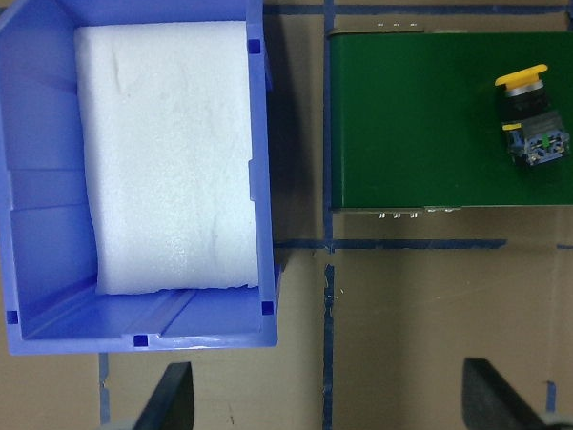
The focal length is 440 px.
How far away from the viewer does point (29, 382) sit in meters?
0.47

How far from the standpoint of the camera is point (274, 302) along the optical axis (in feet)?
1.06

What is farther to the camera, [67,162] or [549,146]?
[67,162]

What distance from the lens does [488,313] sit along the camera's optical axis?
1.515 feet

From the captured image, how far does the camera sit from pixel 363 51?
1.215 ft

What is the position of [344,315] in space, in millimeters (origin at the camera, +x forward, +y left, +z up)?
(463, -61, -105)

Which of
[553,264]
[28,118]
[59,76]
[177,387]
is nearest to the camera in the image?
[177,387]

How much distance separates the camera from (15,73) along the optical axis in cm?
33.2

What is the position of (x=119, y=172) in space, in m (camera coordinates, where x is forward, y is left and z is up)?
(0.419, 0.158, 0.041)

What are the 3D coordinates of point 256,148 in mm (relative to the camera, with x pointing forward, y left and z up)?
(311, 21, 47)

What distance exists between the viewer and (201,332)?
0.33m

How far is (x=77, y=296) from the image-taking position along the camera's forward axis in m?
0.41

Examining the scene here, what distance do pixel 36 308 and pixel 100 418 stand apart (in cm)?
19.6

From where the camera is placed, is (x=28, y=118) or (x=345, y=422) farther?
(x=345, y=422)

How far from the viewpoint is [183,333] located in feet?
1.09

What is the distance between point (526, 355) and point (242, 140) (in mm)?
371

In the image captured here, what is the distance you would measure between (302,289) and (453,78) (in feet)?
0.81

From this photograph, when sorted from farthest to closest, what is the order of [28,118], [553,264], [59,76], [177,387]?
[553,264], [59,76], [28,118], [177,387]

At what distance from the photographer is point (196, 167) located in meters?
0.42

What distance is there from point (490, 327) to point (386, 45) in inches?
12.05

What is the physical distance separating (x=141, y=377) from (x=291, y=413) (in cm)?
16.4

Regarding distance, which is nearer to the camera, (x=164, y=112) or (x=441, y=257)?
(x=164, y=112)

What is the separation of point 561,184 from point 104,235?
0.41 metres
